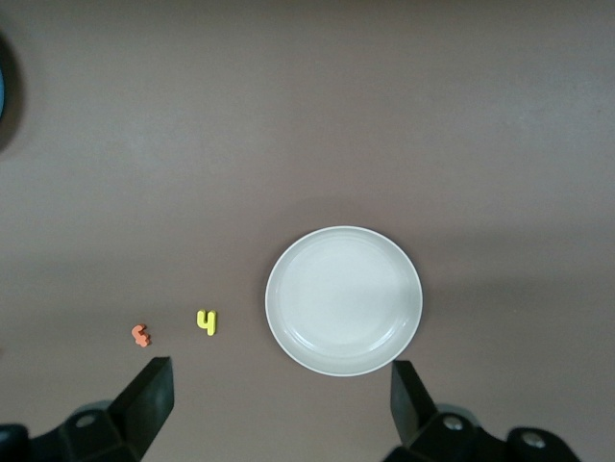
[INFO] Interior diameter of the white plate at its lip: 18.8 cm
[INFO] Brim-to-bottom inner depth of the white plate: 2.0 cm
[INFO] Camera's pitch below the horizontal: 81°
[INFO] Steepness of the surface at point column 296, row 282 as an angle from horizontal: 5°
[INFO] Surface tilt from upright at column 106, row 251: 90°
